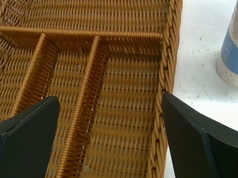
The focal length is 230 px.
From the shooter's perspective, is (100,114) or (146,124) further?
(100,114)

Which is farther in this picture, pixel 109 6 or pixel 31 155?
pixel 109 6

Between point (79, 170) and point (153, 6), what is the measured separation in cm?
25.9

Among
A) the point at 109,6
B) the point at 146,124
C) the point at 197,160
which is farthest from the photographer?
the point at 109,6

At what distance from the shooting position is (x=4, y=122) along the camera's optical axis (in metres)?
0.100

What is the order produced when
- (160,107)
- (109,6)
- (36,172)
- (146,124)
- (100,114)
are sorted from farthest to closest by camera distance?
1. (109,6)
2. (100,114)
3. (146,124)
4. (160,107)
5. (36,172)

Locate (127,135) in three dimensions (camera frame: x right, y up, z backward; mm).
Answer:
(10, -59, -300)

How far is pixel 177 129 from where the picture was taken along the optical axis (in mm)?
116

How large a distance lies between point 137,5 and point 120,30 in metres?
0.050

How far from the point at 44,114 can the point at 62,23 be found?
301mm

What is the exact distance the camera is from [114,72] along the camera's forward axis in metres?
0.335

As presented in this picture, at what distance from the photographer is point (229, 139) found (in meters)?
0.077

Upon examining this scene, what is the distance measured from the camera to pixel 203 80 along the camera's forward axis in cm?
30.8

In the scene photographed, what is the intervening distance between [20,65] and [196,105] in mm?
280

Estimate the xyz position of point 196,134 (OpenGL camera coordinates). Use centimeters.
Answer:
(2.8, -1.7, -8.7)

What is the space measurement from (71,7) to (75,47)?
9.4 cm

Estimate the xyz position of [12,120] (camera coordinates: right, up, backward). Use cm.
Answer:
(-4.6, -1.4, -10.2)

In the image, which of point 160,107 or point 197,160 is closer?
point 197,160

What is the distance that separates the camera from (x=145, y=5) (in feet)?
1.170

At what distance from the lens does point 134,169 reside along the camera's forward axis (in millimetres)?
284

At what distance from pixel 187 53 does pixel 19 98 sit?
233mm

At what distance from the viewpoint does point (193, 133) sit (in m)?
0.090

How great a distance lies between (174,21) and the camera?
0.278m
